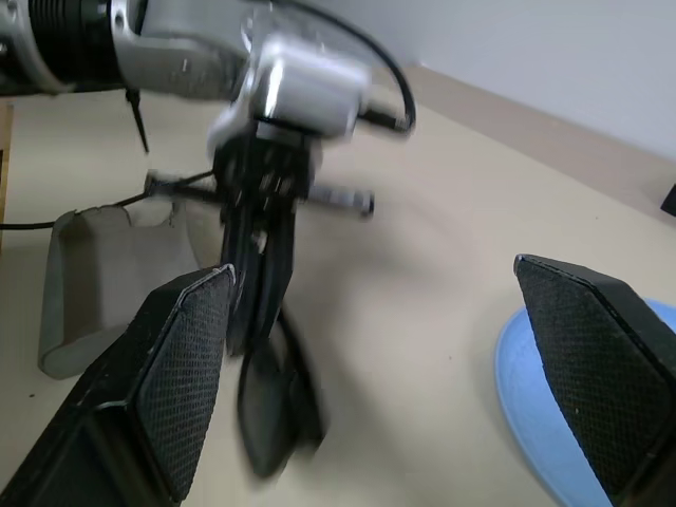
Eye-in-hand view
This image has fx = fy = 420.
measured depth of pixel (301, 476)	20.2 cm
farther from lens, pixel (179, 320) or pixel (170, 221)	Pixel (170, 221)
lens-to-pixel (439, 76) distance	82.0 cm
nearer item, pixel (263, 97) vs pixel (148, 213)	Pixel (263, 97)
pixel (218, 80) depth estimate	23.8 cm
